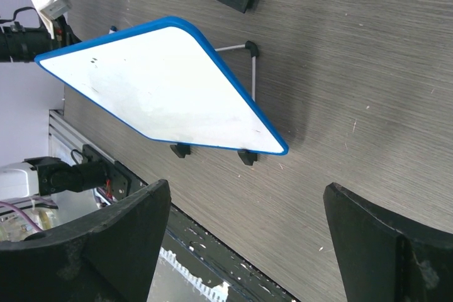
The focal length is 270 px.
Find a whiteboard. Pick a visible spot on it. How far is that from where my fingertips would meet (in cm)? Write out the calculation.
Where the fingertips would meet: at (246, 187), depth ≈ 14.9 cm
Whiteboard: at (158, 89), depth ≈ 29.8 cm
Forward = object depth - fingertip depth = 29.8 - 14.9 = 14.9 cm
Right of the fingertips ≈ -10.0 cm
Down from the fingertips ≈ -9.0 cm
Straight-line distance = √(forward² + right² + down²) = √(14.9² + (-10.0)² + (-9.0)²) = 20.1 cm
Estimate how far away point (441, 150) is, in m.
0.275
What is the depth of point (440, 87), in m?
0.268
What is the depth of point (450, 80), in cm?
26.2
